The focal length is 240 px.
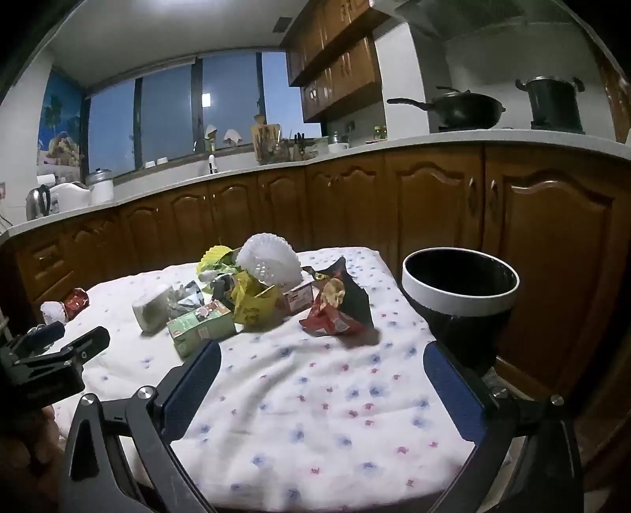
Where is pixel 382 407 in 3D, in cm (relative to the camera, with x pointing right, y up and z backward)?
(5.0, -11.2, -17.2)

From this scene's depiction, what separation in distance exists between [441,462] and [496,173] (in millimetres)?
662

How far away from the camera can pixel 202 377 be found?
0.274ft

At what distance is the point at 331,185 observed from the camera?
1364 mm

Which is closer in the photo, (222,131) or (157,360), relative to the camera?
(157,360)

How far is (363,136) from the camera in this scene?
1769 millimetres

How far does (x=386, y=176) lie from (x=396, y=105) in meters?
0.578

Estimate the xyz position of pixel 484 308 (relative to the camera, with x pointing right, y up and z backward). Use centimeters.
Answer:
(20.7, -4.7, -25.4)

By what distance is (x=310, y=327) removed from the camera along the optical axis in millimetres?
286

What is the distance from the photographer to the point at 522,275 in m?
0.485

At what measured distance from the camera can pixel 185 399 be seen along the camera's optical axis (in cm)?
6.9

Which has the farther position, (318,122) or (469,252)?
(318,122)

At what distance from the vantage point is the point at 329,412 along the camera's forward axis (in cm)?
17.5

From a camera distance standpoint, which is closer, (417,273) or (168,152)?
(417,273)

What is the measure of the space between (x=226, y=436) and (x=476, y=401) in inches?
7.03

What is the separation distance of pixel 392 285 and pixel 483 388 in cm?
31.0

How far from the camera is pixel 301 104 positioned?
2058 millimetres

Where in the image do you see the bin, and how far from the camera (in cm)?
[460, 284], 42.6 cm

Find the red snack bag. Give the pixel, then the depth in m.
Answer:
(335, 308), 0.243 m
